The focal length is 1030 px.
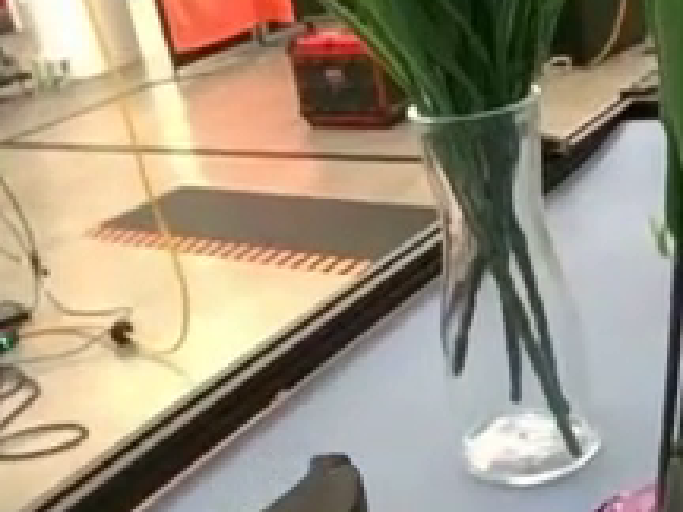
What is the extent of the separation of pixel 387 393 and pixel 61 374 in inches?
92.84

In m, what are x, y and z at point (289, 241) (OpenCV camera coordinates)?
(-0.155, -0.040, 3.199)

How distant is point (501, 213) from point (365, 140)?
372.7 centimetres

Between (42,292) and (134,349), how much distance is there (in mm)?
698

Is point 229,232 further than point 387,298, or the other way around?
point 229,232

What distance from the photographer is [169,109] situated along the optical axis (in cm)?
527.4

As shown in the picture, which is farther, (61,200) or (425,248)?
(61,200)

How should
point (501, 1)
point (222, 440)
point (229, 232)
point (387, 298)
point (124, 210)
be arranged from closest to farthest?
point (501, 1)
point (222, 440)
point (387, 298)
point (229, 232)
point (124, 210)

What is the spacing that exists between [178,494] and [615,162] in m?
0.388

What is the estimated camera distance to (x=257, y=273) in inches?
119.41

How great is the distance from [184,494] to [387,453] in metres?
0.084

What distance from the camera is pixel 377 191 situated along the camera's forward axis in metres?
3.460

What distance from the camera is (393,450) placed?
0.415 m

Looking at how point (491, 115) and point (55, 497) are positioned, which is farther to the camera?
point (55, 497)

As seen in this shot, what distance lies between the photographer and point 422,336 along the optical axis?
50.4 cm

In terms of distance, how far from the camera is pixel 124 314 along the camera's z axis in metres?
2.978

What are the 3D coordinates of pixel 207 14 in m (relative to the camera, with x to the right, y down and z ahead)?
(-0.727, -1.325, 5.827)

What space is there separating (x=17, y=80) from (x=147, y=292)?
315.3 centimetres

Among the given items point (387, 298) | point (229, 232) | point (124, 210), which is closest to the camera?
point (387, 298)

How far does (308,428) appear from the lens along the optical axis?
1.468 feet

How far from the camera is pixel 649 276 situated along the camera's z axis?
1.666ft

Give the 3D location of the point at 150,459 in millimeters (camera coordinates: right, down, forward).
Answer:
(-79, 86, 431)

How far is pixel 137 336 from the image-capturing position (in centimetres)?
281.1
